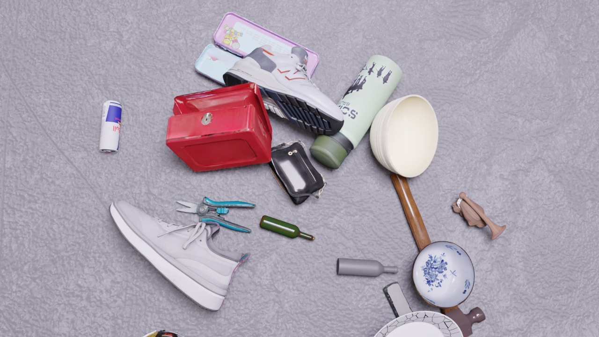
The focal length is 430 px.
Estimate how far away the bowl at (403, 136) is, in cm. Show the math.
Endpoints: (408, 94), (408, 177)
Physical size ≈ 15.6 cm
Size in pixels = 177 − 94 = 83 px
Distance = focal length × physical size ÷ size in pixels = 430 × 15.6 ÷ 83 = 80.8 cm
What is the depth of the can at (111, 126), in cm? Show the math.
Endpoints: (112, 100), (108, 152)
Physical size ≈ 9.8 cm
Size in pixels = √((112 − 108)² + (152 − 100)²) = 52 px
Distance = focal length × physical size ÷ size in pixels = 430 × 9.8 ÷ 52 = 81.0 cm
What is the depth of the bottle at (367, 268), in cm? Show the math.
Endpoints: (336, 266), (398, 269)
Physical size ≈ 11.4 cm
Size in pixels = √((398 − 336)² + (269 − 266)²) = 62 px
Distance = focal length × physical size ÷ size in pixels = 430 × 11.4 ÷ 62 = 79.1 cm
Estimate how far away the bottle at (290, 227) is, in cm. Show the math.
Endpoints: (260, 220), (314, 239)
Physical size ≈ 10.7 cm
Size in pixels = √((314 − 260)² + (239 − 220)²) = 57 px
Distance = focal length × physical size ÷ size in pixels = 430 × 10.7 ÷ 57 = 80.7 cm
